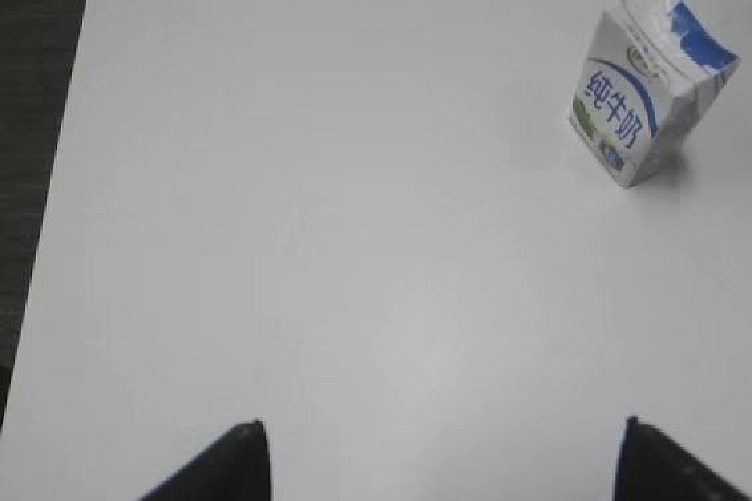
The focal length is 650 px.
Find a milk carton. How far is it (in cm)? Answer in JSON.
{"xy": [657, 72], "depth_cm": 31.2}
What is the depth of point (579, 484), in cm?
35.7
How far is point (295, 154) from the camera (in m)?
0.425
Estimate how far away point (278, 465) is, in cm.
37.2
